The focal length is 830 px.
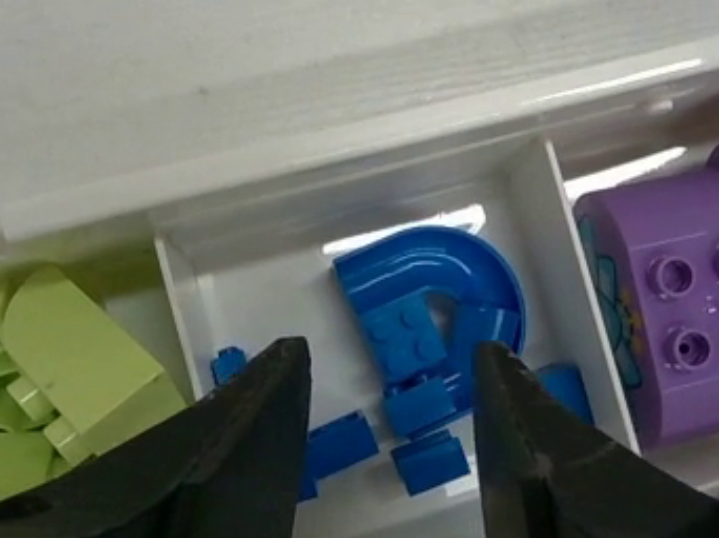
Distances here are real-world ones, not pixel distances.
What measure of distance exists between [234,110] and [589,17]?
0.332 feet

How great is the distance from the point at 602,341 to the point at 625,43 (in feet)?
0.316

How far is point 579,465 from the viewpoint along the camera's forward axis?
86 millimetres

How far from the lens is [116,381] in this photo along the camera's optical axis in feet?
0.531

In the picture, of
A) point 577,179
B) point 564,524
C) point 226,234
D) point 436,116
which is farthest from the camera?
point 577,179

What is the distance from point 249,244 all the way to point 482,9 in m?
0.091

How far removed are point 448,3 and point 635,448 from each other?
12.8 centimetres

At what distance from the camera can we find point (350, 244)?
212 mm

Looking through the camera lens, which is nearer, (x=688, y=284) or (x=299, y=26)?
(x=688, y=284)

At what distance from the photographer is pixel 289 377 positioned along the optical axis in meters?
0.131

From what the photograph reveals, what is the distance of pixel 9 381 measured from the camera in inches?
7.39

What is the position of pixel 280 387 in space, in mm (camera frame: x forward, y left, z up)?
(122, 11, -17)

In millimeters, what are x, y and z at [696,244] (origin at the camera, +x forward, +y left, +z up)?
(175, -74, 5)

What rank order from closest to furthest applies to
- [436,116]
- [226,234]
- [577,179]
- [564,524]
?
[564,524] → [436,116] → [226,234] → [577,179]

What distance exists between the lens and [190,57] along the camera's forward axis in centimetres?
22.0

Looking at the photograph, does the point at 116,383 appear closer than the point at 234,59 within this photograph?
Yes

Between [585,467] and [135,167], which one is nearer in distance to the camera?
[585,467]

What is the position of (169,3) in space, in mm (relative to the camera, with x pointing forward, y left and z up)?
(220, 50, 70)

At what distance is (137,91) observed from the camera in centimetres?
21.8

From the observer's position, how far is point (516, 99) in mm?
158

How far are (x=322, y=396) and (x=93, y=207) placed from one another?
0.081 metres

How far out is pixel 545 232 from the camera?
19.0 cm

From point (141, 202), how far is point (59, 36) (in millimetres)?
88
